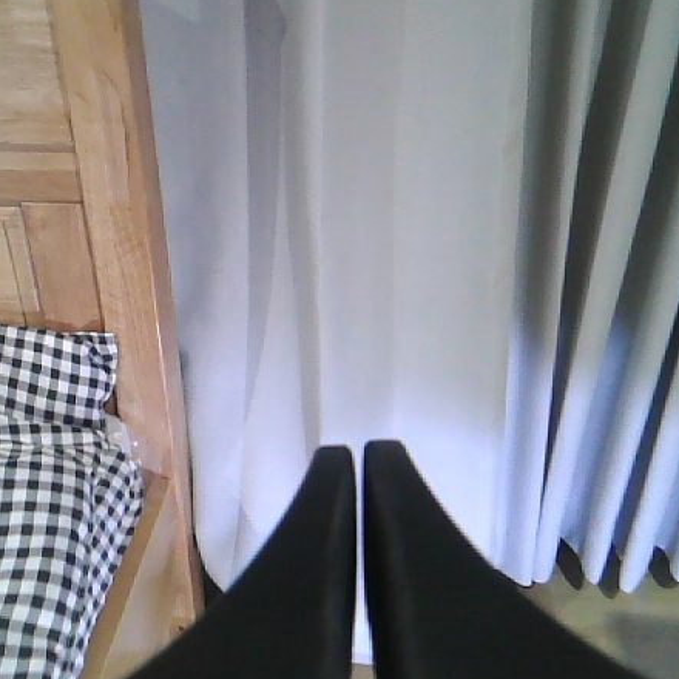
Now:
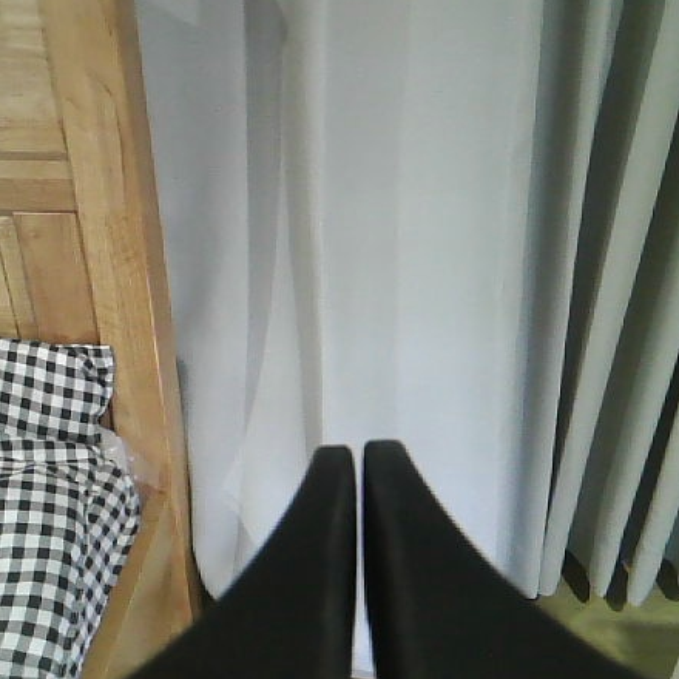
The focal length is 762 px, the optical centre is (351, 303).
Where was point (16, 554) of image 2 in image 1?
[25, 531]
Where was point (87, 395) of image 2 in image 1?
[92, 381]
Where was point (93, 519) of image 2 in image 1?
[99, 500]
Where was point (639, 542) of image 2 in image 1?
[631, 530]
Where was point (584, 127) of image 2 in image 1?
[574, 122]
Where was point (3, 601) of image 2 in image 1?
[13, 575]
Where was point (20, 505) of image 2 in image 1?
[29, 484]
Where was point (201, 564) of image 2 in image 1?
[202, 548]
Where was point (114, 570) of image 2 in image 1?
[119, 550]
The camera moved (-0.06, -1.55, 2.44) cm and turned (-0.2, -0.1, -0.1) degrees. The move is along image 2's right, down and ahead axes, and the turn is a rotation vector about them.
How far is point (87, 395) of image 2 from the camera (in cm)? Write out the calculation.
Match in image 1: (92, 381)
Lens distortion: small
With the camera's turn undone = (92, 381) rotated by (0.2, 0.1, 0.1) degrees = (93, 378)
Shift in y = 378 - 395 = -17 px
Pixels from centre = 378 - 303 = 75 px
Depth = (focal length * move down - pixels from centre * move ahead) / shift = (762 * (-1.55) - 75 * 2.44) / (-17) = (-1181.1 - 183) / (-17) = -1364.1 / (-17) = 80.2 cm
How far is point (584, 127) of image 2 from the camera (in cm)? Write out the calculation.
Match in image 1: (574, 122)
Lens distortion: small
With the camera's turn undone = (574, 122) rotated by (0.2, 0.1, 0.1) degrees = (576, 119)
Shift in x = 576 - 584 = -8 px, too small to triangulate
Depth ~ 86.6 cm
